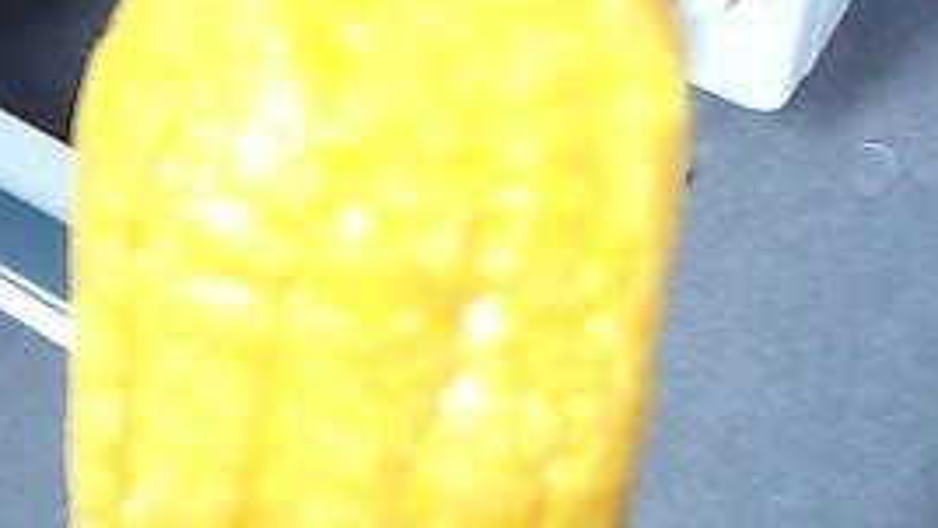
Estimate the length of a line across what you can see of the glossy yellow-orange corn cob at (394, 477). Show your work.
Physical span ≈ 3.3 cm
Opposite edges: (66, 471), (630, 482)
Span in pixels = sqrt((630 - 66)^2 + (482 - 471)^2) = 564 px
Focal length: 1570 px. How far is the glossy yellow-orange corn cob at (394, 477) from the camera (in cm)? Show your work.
Depth = focal length * physical span / span in pixels = 1570 * 3.3 / 564 = 9.2 cm
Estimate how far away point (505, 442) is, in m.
0.089
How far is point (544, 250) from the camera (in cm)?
8.7
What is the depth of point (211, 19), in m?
0.087
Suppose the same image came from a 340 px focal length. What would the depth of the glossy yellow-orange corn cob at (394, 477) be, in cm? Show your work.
Depth = focal length * physical span / span in pixels = 340 * 3.3 / 564 = 2.0 cm
